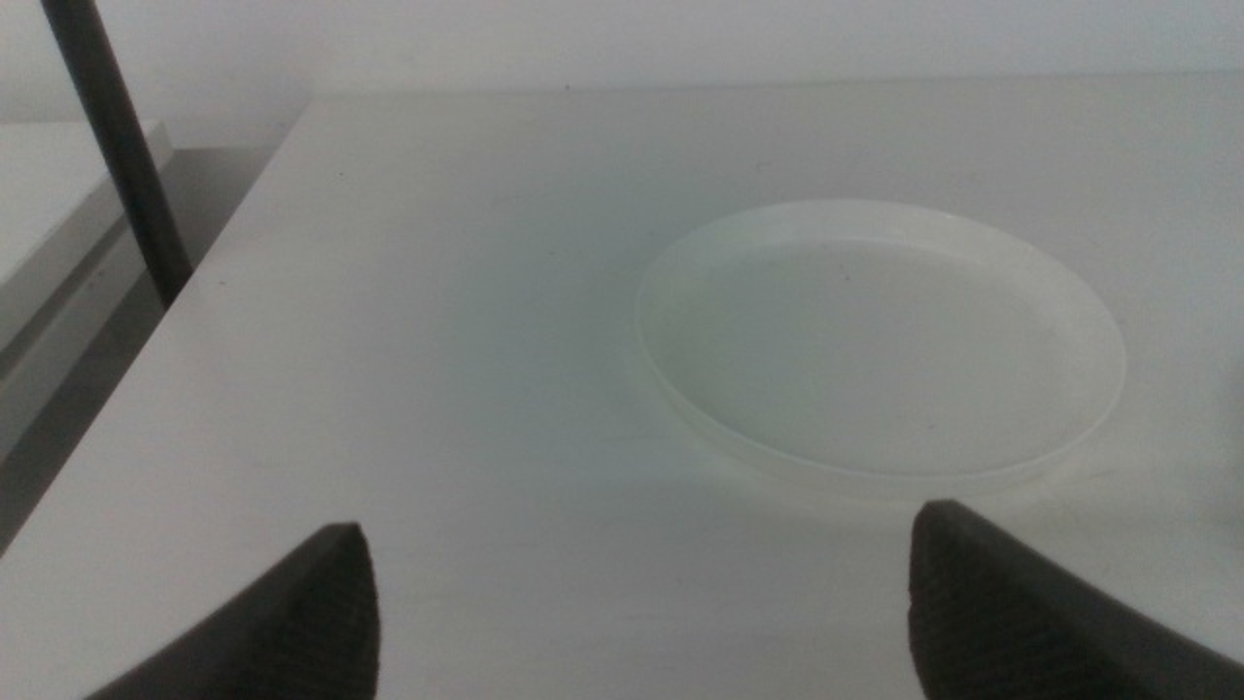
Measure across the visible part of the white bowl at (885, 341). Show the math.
Real size: about 19.1 cm
Opposite edges: (639, 295), (1118, 395)
Size in pixels = sqrt((1118 - 639)^2 + (395 - 295)^2) = 489 px
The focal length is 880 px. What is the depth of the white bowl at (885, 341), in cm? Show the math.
Depth = focal length * real size / size in pixels = 880 * 19.1 / 489 = 34.4 cm
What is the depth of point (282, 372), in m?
0.369
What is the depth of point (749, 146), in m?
0.533
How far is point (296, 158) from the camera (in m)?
0.540
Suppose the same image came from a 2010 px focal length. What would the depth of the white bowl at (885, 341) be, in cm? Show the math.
Depth = focal length * real size / size in pixels = 2010 * 19.1 / 489 = 78.5 cm
